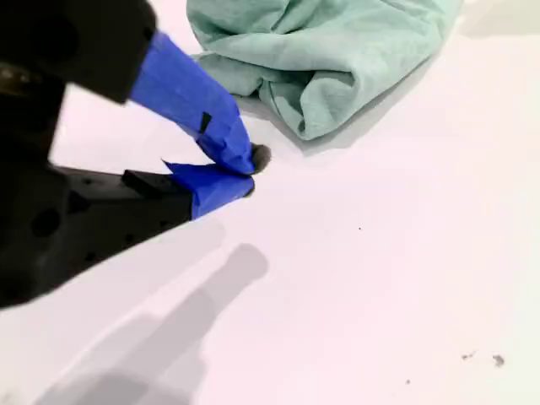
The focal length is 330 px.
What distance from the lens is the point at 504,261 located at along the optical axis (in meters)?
0.106

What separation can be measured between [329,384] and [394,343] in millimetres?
23

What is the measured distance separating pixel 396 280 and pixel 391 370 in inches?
1.17

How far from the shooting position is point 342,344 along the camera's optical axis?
10.5 cm

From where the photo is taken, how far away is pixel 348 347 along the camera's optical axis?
104 millimetres

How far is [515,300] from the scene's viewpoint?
0.098 metres

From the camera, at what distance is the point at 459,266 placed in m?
0.110

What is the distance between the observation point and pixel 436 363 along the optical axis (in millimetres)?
94

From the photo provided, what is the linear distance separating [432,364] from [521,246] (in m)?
0.050

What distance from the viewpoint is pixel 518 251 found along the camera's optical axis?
10.7cm

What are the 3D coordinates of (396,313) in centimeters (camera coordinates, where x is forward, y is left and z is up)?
(10.6, -4.0, -3.4)

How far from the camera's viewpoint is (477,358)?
0.091m

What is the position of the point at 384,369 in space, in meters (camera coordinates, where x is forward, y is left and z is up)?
(0.097, -0.033, -0.048)

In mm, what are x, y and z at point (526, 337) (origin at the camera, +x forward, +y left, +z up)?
(91, -70, -36)

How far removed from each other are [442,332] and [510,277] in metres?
0.028

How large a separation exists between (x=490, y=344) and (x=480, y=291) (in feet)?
0.054

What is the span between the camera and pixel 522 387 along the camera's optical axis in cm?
8.4
